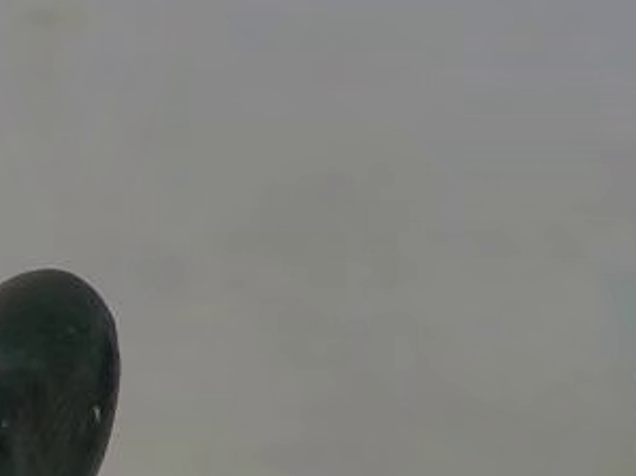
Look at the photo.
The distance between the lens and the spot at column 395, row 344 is 696 millimeters.
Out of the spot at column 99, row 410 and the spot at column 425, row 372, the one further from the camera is the spot at column 425, row 372.
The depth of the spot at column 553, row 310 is 694 millimeters.
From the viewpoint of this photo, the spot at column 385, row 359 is 701 millimeters away.
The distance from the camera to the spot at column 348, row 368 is 703 millimeters.
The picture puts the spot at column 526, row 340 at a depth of 700 millimeters.
